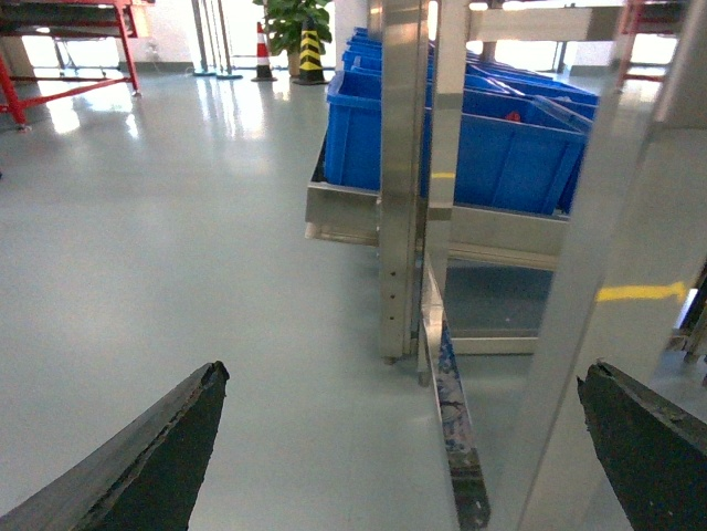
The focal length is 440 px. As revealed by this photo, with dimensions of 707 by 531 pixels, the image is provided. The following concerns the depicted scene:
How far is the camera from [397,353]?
908 mm

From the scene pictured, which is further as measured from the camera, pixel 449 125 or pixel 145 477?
pixel 449 125

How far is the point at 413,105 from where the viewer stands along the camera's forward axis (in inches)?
25.92

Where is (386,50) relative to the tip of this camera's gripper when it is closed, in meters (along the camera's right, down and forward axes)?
(0.030, -0.344, 0.527)

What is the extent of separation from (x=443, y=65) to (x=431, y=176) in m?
0.15

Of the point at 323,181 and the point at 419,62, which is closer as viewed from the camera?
the point at 419,62

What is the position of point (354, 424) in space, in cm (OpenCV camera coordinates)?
(-0.8, 26.5, 79.2)

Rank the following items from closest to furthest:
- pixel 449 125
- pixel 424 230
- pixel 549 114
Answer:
pixel 449 125 < pixel 424 230 < pixel 549 114

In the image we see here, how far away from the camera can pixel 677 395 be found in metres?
0.87

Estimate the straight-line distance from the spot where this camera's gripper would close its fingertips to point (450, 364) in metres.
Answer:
0.57

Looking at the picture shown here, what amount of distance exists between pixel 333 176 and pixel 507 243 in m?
0.35

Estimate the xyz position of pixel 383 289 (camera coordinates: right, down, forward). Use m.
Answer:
(0.046, 0.025, 0.810)

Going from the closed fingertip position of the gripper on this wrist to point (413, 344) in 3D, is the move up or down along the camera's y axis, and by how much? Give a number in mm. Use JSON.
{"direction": "down", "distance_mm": 116}

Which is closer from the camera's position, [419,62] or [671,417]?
[671,417]

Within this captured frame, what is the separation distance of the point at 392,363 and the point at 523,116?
2.146 feet

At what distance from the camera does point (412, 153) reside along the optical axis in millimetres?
692

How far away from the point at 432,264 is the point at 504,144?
0.26m

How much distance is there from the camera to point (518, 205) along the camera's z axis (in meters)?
0.84

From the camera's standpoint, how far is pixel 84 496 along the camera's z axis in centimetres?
6.5

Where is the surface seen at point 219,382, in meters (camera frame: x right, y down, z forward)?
(-0.032, 0.024, 0.102)

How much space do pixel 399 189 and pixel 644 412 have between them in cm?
65.8

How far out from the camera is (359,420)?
79.9 centimetres

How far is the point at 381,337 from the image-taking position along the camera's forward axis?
2.873ft

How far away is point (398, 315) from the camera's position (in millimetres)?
844

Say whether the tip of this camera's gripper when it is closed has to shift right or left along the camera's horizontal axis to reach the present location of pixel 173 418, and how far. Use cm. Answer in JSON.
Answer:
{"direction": "left", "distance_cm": 4.3}

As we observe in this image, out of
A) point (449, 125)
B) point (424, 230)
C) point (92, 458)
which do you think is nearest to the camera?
point (92, 458)
